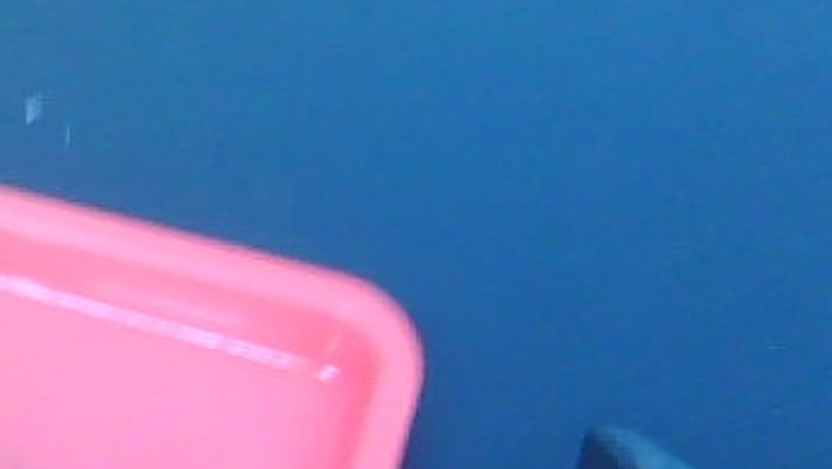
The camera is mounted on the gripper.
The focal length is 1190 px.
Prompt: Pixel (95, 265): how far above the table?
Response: 23 millimetres

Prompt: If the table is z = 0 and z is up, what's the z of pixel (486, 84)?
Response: 0 millimetres

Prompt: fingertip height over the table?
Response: 294 millimetres

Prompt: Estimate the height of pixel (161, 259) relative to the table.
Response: 32 millimetres

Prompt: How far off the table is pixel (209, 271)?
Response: 31 millimetres

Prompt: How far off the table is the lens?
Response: 411 millimetres

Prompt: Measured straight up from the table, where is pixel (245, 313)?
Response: 18 millimetres

